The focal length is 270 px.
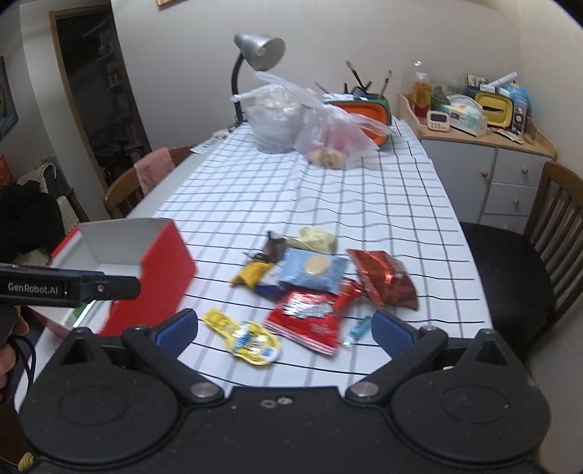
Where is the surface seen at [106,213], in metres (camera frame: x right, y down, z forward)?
(-1.604, -0.313, 2.001)

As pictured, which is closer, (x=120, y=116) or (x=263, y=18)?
(x=263, y=18)

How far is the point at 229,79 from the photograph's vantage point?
987 millimetres

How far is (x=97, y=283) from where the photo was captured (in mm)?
154

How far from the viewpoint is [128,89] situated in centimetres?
210.4

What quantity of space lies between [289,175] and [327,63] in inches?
24.38

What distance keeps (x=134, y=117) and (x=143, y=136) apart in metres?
0.256

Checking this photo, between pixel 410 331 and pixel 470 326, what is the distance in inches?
11.03

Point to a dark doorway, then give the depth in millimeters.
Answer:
(97, 87), 2279 millimeters

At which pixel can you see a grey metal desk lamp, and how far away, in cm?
(259, 51), 66.8 cm

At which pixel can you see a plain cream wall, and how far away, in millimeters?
(346,32), 777 millimeters

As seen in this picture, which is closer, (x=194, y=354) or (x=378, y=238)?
(x=194, y=354)

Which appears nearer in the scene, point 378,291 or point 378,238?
point 378,291

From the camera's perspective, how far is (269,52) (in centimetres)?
69.3

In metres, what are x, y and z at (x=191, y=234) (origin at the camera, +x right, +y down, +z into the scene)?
(-0.195, -0.029, 0.528)

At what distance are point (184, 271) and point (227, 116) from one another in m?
0.952

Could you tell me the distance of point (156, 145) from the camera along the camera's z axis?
1.282 meters

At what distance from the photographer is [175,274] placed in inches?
15.15

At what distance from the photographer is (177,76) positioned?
1.003 m

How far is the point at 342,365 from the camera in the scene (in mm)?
287
